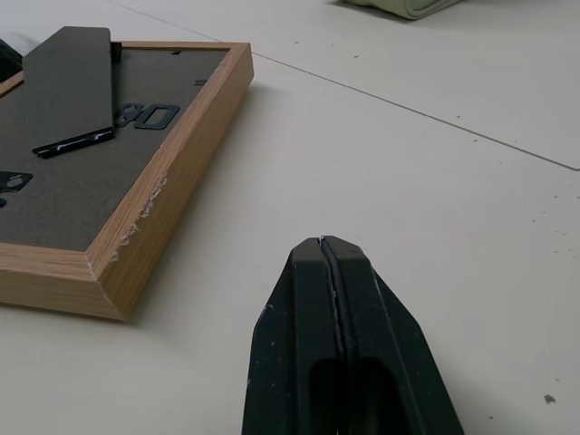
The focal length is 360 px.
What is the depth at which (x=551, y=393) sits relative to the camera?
9.2 centimetres

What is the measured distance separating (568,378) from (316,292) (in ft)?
0.27

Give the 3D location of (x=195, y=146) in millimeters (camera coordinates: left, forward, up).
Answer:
(39, 150, 30)

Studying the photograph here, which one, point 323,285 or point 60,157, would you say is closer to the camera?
point 323,285

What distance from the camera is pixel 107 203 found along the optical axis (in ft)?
0.39

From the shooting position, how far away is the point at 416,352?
60 millimetres

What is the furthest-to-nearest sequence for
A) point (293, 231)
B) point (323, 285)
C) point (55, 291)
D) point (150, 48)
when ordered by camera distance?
point (150, 48)
point (293, 231)
point (55, 291)
point (323, 285)

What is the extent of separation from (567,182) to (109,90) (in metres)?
0.21

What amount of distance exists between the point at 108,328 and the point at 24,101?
128 mm

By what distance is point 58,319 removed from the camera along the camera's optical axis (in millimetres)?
116

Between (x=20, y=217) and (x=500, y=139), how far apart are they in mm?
208

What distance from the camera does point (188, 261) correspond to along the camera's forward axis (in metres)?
0.13

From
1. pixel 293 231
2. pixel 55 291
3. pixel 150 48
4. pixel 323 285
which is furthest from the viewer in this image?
pixel 150 48

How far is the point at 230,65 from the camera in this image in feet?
0.62

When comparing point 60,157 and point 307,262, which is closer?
point 307,262

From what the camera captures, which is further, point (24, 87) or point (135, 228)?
point (24, 87)

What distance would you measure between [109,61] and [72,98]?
0.03 meters

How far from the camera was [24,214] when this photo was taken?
0.384ft

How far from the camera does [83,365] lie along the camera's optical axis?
105mm

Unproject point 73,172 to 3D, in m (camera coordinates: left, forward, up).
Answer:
(0.080, 0.132, 0.017)

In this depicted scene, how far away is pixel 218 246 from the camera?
13.5 centimetres

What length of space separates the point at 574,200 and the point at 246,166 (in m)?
0.14

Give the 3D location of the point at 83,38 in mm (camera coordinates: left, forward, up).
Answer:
(118, 203, 104)
